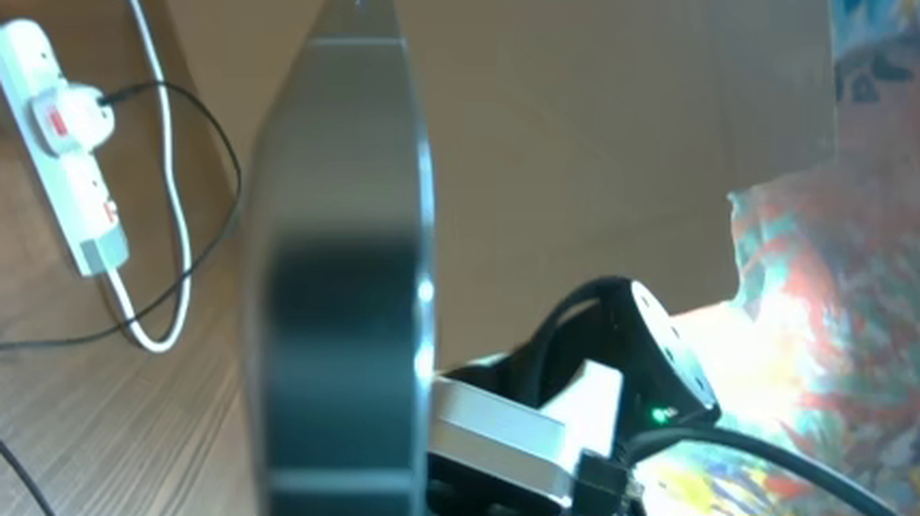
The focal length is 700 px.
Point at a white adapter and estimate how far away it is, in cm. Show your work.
Location: (65, 121)
Opposite edges: (23, 19), (124, 261)
Size in the image = √((124 − 23)² + (261 − 19)²) = 262 px
Actual size ≈ 20.5 cm
Distance = focal length × actual size ÷ size in the image = 700 × 20.5 ÷ 262 = 54.8 cm
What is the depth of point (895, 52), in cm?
240.1
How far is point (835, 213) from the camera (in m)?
2.594
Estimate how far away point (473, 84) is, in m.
0.900
